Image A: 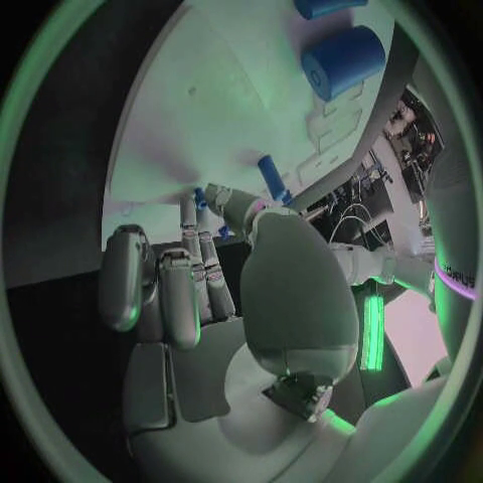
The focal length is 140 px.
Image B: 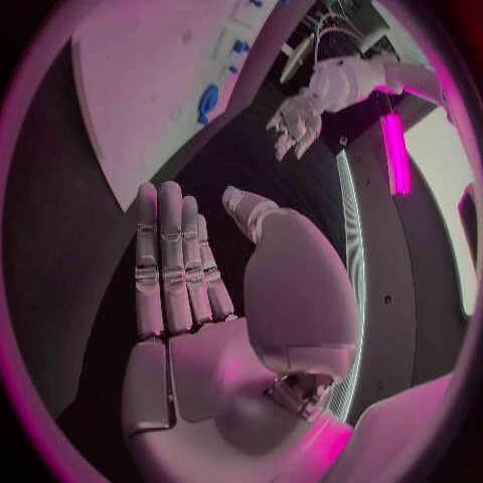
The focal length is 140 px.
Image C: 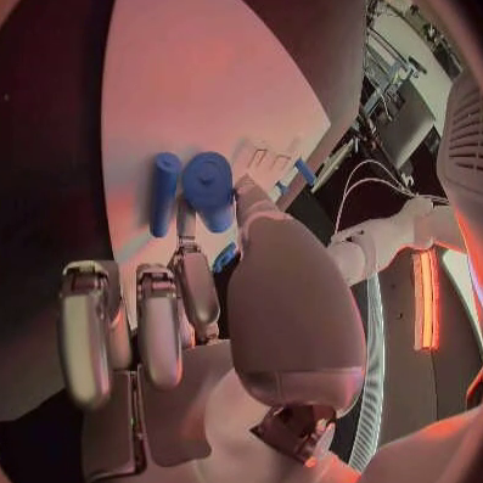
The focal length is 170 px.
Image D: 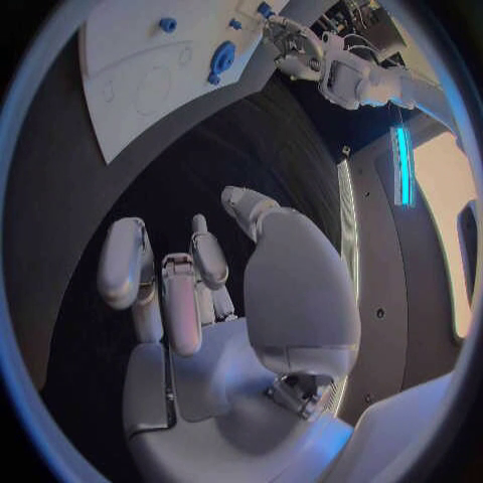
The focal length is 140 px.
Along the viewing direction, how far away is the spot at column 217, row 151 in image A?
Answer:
11.0 centimeters
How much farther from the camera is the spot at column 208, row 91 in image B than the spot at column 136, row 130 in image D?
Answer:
2.9 centimeters
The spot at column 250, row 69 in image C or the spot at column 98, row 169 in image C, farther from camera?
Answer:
the spot at column 250, row 69 in image C
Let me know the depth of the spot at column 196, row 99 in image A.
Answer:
6.4 centimeters
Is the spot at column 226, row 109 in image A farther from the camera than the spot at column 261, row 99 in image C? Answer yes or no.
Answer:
no
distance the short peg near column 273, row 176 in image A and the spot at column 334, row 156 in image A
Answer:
19.4 centimeters
